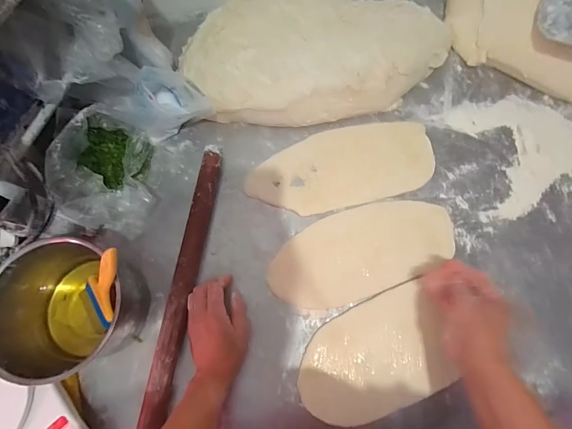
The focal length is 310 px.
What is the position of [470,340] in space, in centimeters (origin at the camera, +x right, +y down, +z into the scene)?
(20.6, 14.1, 34.5)

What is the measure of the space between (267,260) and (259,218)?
66 millimetres

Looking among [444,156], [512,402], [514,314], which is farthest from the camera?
[444,156]

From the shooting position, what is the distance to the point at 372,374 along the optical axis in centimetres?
41.9

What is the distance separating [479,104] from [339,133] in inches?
10.07

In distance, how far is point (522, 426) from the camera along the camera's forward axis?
29.5 cm

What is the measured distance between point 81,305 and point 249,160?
0.322 meters

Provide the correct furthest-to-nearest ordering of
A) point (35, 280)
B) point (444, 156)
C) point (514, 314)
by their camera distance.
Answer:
point (444, 156)
point (514, 314)
point (35, 280)

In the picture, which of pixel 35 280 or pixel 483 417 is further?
pixel 35 280

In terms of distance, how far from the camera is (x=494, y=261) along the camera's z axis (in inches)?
18.57

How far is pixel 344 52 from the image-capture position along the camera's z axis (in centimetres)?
49.1

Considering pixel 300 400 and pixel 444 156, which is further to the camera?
pixel 444 156

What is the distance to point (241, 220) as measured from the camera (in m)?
0.486

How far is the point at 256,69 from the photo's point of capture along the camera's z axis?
0.493 meters

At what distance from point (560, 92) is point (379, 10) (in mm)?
346

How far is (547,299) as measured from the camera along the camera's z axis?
458 mm

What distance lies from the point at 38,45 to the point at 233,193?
0.986 ft

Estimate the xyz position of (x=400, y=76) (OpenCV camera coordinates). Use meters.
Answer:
(0.190, -0.228, 0.512)

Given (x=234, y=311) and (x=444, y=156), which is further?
(x=444, y=156)

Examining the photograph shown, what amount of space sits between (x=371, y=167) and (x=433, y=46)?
0.238 m

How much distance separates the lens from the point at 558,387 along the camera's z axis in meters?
0.424

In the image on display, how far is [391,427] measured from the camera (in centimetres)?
41.2

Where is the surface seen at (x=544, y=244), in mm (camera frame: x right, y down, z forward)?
(398, 46, 476)
